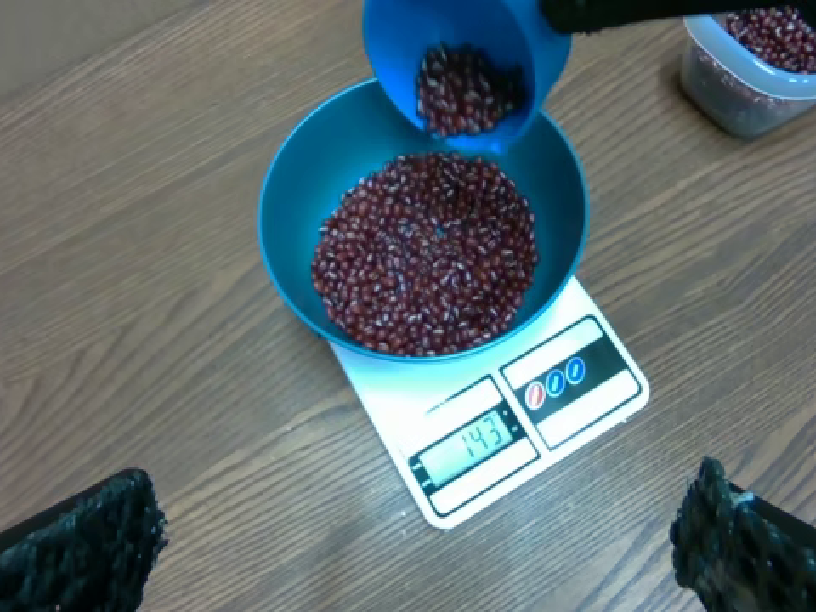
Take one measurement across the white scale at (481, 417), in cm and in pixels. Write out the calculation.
True size: about 15.1 cm
Edges: (383, 441), (603, 319)
Apparent size = sqrt((603 - 383)^2 + (441 - 319)^2) = 252 px
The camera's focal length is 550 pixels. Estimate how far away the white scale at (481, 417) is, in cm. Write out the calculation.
Depth = focal length * true size / apparent size = 550 * 15.1 / 252 = 33.0 cm
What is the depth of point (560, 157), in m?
0.29
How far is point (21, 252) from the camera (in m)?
0.40
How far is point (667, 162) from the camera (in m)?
0.40
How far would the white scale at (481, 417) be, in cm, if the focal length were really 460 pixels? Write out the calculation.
Depth = focal length * true size / apparent size = 460 * 15.1 / 252 = 27.6 cm
